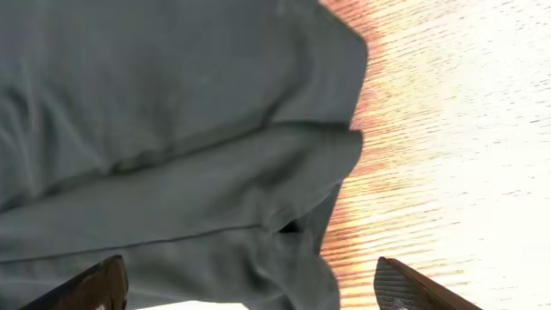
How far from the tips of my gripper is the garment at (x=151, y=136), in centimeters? 12.4 centimeters
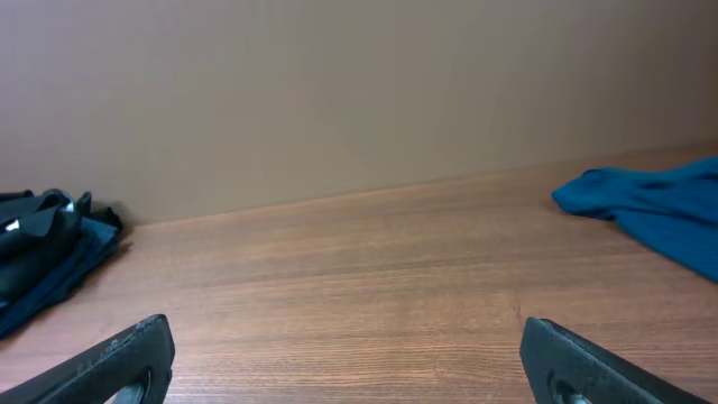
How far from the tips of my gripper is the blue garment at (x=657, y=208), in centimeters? 45.0 centimeters
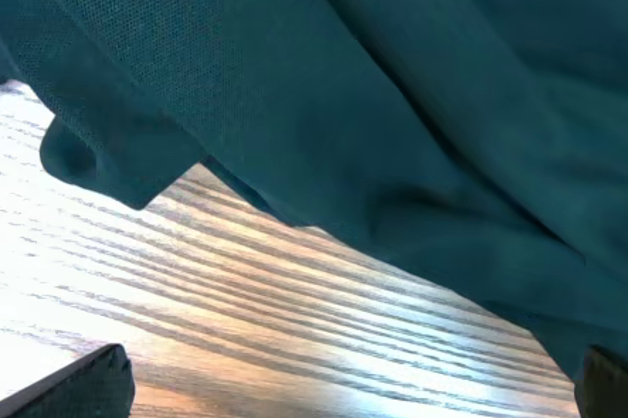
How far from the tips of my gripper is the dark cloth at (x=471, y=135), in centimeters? 15.7 centimeters
